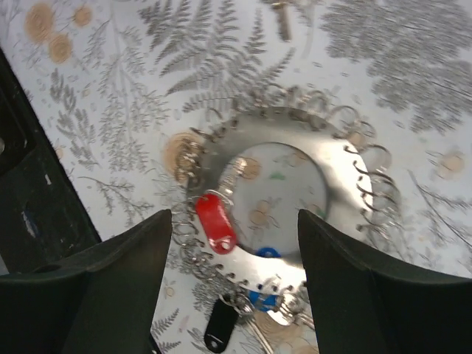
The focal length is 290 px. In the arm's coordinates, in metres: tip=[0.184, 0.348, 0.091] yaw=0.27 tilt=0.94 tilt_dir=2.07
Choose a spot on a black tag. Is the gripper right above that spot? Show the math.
Black tag: pixel (223, 318)
Where the gripper would land: (264, 208)
Gap right in the image ≈ -0.033 m
Gap up in the image ≈ -0.089 m
Image right, in the arm's axes = (cos(yaw), sin(yaw)) = (cos(0.27), sin(0.27)) = (0.964, 0.267)
Image up, in the arm's axes = (-sin(yaw), cos(yaw)) = (-0.267, 0.964)
Move = gap right * image right + gap up * image up = -0.033 * (0.964, 0.267) + (-0.089) * (-0.267, 0.964) = (-0.008, -0.095) m
New position = tip + move = (0.184, 0.348) + (-0.008, -0.095) = (0.176, 0.253) m
Distance to move = sqrt((-0.008)^2 + (-0.095)^2) = 0.095 m
Lined up (within 0.02 m)? 0.095 >= 0.02, so no
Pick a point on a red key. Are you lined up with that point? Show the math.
Red key: pixel (222, 236)
Where the gripper would land: (264, 208)
Gap right in the image ≈ -0.032 m
Gap up in the image ≈ -0.022 m
Image right, in the arm's axes = (cos(yaw), sin(yaw)) = (cos(0.27), sin(0.27)) = (0.964, 0.267)
Image up, in the arm's axes = (-sin(yaw), cos(yaw)) = (-0.267, 0.964)
Move = gap right * image right + gap up * image up = -0.032 * (0.964, 0.267) + (-0.022) * (-0.267, 0.964) = (-0.025, -0.030) m
New position = tip + move = (0.184, 0.348) + (-0.025, -0.030) = (0.159, 0.318) m
Distance to move = sqrt((-0.025)^2 + (-0.030)^2) = 0.039 m
Lined up (within 0.02 m)? 0.039 >= 0.02, so no
